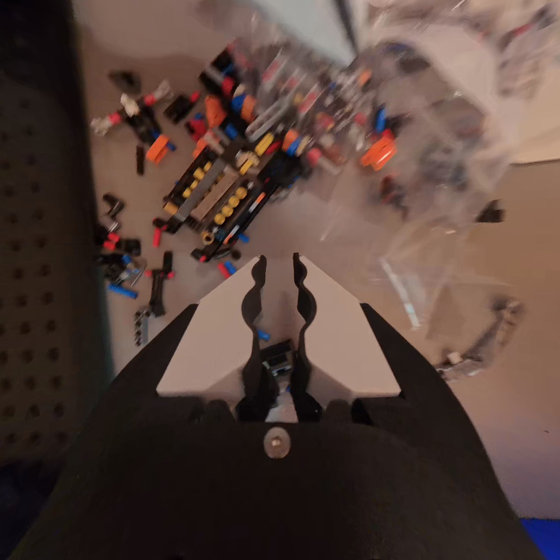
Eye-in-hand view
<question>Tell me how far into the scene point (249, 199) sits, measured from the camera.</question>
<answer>16.9 centimeters.</answer>
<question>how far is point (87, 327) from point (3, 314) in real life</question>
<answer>6.4 centimeters.</answer>
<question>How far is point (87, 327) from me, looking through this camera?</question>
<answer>18.5 centimeters.</answer>
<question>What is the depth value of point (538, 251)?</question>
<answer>18.8 centimeters.</answer>
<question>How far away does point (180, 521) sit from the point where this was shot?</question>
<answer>3.9 centimeters.</answer>
